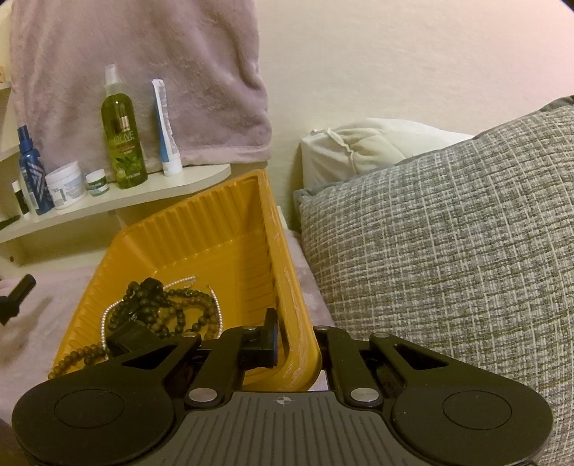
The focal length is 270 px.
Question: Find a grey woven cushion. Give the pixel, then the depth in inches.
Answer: (x=450, y=234), 7.4 inches

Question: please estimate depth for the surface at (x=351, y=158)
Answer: Approximately 13.5 inches.

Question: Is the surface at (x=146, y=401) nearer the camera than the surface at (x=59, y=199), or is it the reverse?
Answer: The surface at (x=146, y=401).

